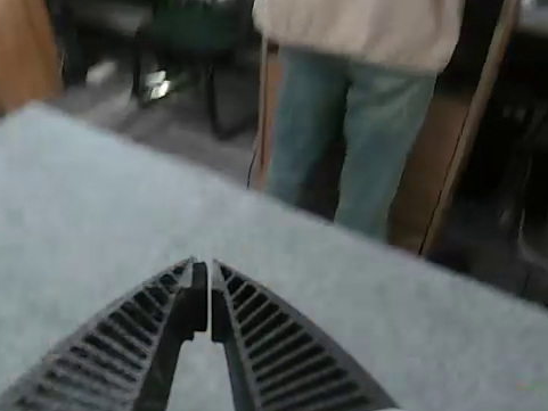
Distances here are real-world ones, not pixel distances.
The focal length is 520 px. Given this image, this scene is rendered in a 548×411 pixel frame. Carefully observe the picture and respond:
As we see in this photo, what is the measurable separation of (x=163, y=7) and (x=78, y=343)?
234.8 centimetres

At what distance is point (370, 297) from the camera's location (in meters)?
0.547

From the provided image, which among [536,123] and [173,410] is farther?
[536,123]

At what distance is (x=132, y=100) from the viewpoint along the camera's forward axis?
232.9cm

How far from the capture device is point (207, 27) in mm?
2006

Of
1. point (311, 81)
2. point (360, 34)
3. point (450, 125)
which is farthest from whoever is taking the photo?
point (450, 125)

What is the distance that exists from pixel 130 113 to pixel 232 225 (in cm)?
178.0

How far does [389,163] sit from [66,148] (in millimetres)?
725

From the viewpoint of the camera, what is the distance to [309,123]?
1.210m

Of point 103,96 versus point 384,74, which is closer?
point 384,74

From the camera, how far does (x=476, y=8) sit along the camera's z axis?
46.35 inches

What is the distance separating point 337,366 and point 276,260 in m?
0.487

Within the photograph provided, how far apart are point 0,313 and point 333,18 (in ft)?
2.459

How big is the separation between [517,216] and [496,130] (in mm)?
333

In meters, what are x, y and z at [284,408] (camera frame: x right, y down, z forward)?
(0.002, 0.033, 0.086)

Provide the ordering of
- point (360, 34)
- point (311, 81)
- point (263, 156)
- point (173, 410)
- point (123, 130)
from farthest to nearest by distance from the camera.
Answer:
point (123, 130) > point (263, 156) > point (311, 81) > point (360, 34) > point (173, 410)

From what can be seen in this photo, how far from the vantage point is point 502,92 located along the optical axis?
166.9 cm

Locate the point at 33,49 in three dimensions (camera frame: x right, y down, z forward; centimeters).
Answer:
(-103.2, -67.0, 214.2)

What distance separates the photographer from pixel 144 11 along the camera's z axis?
7.850 ft

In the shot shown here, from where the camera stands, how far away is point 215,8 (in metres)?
2.153

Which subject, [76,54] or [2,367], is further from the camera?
[76,54]

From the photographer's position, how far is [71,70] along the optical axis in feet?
7.933

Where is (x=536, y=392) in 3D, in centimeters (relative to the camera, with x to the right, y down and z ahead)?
(22.7, 16.2, 47.7)
